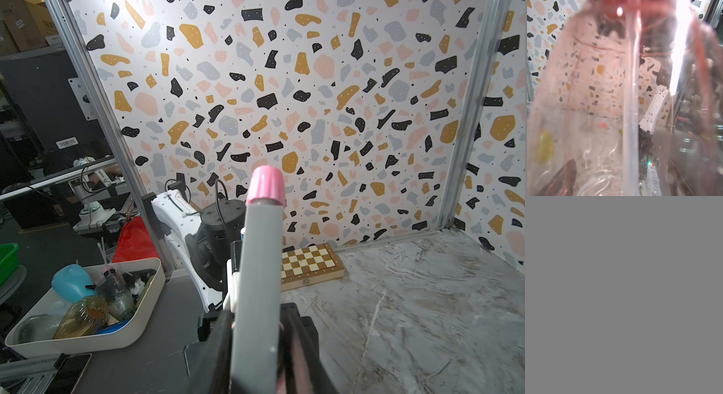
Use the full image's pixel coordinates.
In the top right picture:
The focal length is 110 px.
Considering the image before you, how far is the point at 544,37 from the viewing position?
650 mm

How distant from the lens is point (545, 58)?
693mm

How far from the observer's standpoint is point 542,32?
64.1 cm

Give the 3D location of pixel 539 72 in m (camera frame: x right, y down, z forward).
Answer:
(-0.570, -0.161, 0.725)

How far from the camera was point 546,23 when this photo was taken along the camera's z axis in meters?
0.623

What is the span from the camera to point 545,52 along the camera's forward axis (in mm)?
679

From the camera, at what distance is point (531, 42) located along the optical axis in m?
0.662

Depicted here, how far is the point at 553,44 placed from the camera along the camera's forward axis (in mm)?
662

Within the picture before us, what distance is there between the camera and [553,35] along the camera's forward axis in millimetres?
644

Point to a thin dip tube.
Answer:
(630, 102)
